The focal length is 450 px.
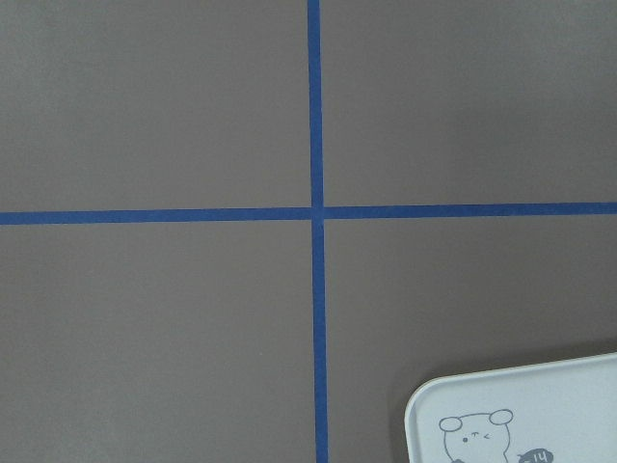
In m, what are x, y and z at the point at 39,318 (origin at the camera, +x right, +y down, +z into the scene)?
(-0.215, 0.068, 0.356)

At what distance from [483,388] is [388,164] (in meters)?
0.196

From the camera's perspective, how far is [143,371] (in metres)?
0.357

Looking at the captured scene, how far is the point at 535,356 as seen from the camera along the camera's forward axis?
36.4 cm

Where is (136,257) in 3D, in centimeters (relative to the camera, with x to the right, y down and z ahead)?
(-13.8, 1.8, 35.8)

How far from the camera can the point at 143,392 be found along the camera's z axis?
35.7cm

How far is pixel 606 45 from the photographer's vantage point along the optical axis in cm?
36.7

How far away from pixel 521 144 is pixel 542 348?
0.549ft

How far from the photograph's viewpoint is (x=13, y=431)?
1.164 ft

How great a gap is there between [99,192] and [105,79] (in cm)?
9.1

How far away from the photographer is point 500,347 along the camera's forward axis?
36.3cm

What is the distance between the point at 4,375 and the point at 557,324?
447 mm

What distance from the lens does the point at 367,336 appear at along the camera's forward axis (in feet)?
1.185

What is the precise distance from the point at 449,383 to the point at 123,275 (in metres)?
0.275

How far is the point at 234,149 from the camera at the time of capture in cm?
36.1

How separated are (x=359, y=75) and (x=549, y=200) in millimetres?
185

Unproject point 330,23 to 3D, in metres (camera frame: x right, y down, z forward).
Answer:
(0.017, -0.171, 0.364)

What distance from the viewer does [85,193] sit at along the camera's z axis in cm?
35.8
